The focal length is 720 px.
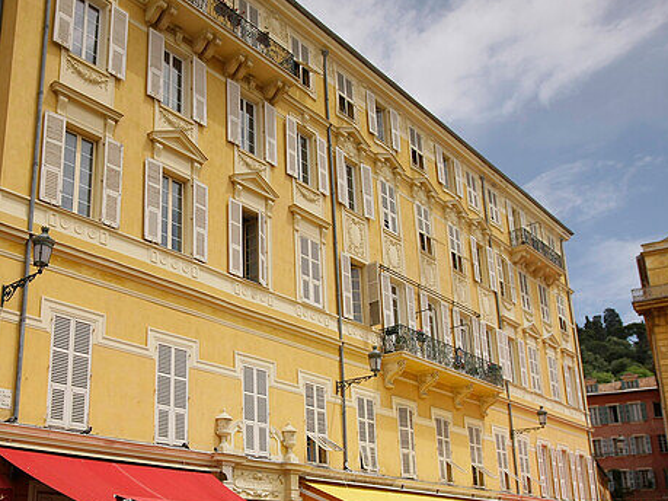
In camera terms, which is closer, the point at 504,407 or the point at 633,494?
the point at 504,407

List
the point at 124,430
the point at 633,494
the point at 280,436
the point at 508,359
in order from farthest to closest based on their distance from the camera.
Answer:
the point at 633,494 > the point at 508,359 > the point at 280,436 > the point at 124,430

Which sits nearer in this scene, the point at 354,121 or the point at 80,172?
the point at 80,172

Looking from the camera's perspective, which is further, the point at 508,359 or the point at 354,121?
the point at 508,359

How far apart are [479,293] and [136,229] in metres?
14.9

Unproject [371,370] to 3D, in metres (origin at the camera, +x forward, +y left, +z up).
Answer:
(17.79, -0.86, -3.01)

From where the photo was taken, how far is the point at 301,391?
1578cm

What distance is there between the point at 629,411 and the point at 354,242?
3892 centimetres

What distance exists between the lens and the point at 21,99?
12.0m

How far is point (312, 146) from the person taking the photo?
1929cm

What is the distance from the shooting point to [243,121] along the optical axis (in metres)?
17.2

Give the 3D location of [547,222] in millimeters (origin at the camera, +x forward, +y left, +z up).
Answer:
(33223, -8912, 981)

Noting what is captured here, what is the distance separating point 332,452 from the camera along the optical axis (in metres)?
15.9

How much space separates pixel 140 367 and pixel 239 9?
32.1 ft

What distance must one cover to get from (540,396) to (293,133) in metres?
14.6

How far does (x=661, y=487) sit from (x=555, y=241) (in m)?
24.0

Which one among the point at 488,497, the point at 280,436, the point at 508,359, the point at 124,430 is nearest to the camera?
the point at 124,430

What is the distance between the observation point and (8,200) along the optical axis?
11135 millimetres

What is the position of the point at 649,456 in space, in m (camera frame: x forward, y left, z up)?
(49.43, -20.36, -13.79)

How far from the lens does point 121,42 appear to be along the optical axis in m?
14.4

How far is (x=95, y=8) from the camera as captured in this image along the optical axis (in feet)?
47.2

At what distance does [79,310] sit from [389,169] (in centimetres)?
1270

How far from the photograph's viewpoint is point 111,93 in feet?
45.0
